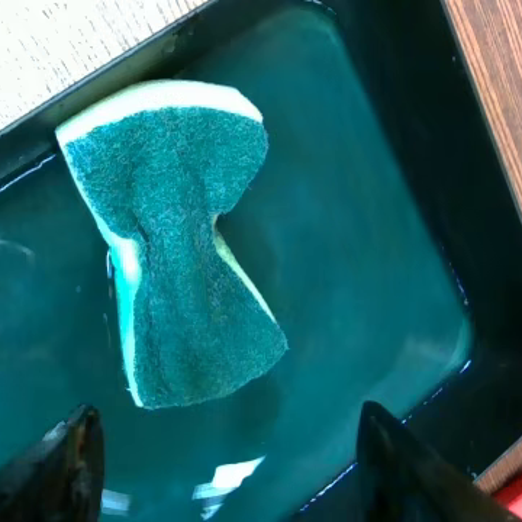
The alignment correction needed for the green sponge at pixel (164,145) in the gripper frame is 2 cm left and 5 cm up.
Along the tool axis, the green sponge sits beyond the tool tip by 5 cm.
Compared with the jaws, the black tray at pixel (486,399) is off to the right.
The camera is separated from the black tray by 20 cm.
